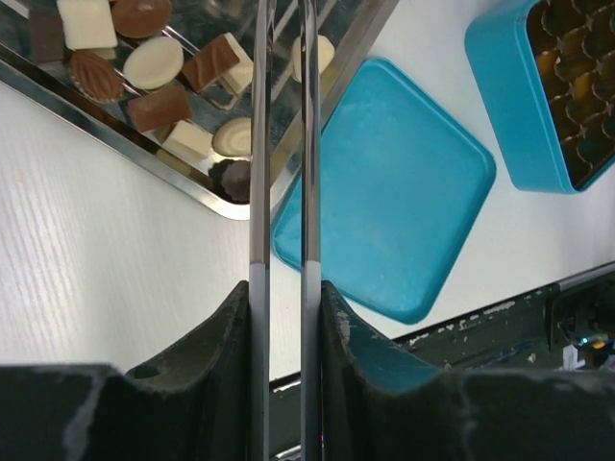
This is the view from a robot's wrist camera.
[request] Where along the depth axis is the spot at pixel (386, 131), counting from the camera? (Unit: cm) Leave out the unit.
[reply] 35.8
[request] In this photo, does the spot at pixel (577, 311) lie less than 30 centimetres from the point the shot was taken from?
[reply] No.
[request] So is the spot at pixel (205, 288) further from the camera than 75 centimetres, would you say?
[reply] No.
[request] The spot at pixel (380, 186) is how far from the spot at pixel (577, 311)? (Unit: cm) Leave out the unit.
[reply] 33.2
